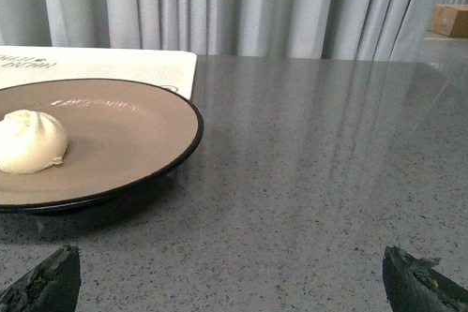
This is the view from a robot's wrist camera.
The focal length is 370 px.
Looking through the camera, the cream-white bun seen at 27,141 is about 10 inches away.
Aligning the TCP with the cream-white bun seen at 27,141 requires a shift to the left.
